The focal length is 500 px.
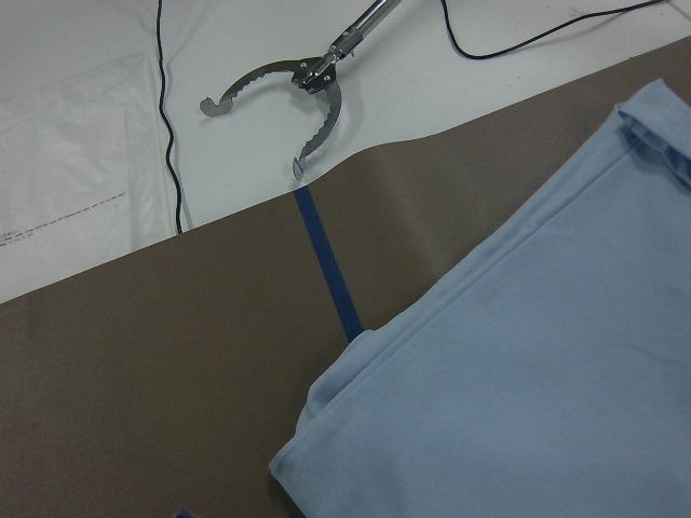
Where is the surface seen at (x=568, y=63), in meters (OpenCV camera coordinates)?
(0.218, -0.195, 0.491)

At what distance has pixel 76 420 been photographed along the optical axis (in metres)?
0.279

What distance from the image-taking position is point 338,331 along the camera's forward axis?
10.86 inches

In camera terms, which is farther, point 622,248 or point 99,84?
point 99,84

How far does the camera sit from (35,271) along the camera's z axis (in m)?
0.476

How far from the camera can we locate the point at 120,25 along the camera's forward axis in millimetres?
658

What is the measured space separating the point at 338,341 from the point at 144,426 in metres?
0.114

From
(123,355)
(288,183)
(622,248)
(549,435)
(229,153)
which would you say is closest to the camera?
(549,435)

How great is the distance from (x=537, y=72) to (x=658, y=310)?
0.322 m

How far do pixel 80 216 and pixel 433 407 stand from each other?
41.6cm

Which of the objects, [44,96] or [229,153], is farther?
[44,96]

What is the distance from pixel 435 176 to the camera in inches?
12.39

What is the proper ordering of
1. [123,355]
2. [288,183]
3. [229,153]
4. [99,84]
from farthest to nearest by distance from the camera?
1. [99,84]
2. [229,153]
3. [288,183]
4. [123,355]

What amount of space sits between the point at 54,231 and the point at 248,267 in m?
0.299

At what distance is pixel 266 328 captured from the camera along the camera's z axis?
285 millimetres

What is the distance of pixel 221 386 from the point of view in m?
0.273

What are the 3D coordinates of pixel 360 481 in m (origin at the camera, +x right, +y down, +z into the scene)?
(0.007, 0.103, 0.236)

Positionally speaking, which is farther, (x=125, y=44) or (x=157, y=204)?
(x=125, y=44)

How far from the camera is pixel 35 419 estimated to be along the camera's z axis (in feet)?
0.931

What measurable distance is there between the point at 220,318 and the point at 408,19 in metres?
0.430

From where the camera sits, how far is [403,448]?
23.9 cm

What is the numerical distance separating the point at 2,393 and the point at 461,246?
0.929 ft

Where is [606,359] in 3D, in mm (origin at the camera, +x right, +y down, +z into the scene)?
(125, 47, 242)
